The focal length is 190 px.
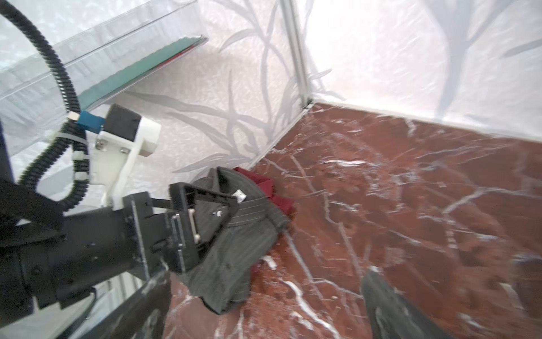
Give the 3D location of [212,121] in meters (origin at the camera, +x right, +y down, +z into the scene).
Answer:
(-0.144, -0.129, 0.531)

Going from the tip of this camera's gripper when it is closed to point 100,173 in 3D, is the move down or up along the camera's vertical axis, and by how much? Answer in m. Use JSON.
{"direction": "up", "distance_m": 0.049}

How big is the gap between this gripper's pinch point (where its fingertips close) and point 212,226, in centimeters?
9.5

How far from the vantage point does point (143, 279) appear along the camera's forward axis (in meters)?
0.15

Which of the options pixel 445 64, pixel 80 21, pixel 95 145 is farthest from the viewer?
pixel 445 64

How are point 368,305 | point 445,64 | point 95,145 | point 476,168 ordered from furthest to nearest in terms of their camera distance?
point 445,64 → point 476,168 → point 95,145 → point 368,305

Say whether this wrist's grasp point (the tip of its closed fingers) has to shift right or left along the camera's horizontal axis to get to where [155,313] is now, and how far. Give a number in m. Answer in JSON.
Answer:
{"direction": "left", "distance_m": 0.045}

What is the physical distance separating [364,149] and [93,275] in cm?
51.4

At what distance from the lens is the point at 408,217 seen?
0.34 metres

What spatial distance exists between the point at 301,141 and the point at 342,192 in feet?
0.67

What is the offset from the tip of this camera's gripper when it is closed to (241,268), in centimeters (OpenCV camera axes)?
(-3.7, 10.0, 22.1)

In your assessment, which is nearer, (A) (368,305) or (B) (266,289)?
(A) (368,305)

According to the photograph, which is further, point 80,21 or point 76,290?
point 80,21

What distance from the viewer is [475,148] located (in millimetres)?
379

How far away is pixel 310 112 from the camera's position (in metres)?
0.64

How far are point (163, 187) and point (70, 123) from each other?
373 mm

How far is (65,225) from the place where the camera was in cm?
13.9

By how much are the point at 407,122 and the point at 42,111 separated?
748 millimetres

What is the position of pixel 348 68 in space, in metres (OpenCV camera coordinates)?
(0.244, -0.277, 0.551)

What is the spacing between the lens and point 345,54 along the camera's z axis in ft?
1.73

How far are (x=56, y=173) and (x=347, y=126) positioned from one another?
671mm

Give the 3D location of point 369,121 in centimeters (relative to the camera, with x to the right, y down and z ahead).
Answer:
(29.0, -12.5, 52.2)

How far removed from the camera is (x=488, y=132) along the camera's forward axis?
388 mm

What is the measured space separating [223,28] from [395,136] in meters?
0.48

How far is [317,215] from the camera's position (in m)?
0.41

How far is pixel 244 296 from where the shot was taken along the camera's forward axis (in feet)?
1.12

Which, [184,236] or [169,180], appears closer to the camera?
[184,236]
